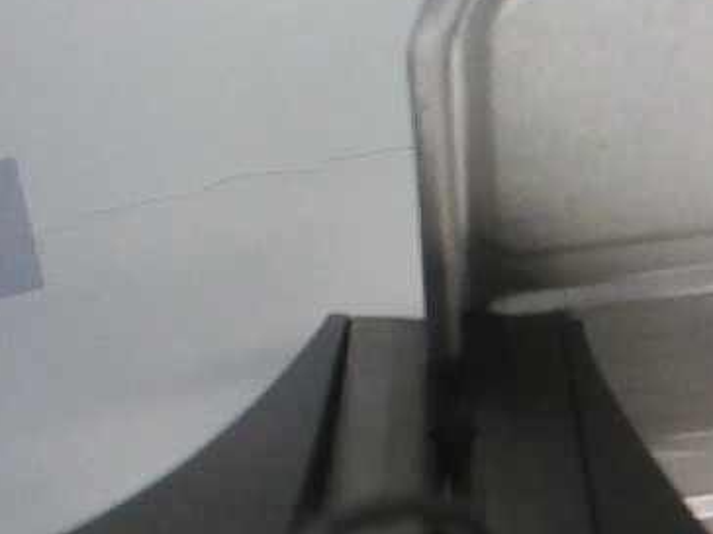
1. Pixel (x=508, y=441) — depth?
about 8.9 cm
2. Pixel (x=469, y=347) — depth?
about 10.9 cm
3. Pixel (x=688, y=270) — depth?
about 12.7 cm
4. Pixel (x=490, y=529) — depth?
about 7.7 cm
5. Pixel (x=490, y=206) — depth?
about 11.6 cm
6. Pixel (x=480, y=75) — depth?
about 11.0 cm
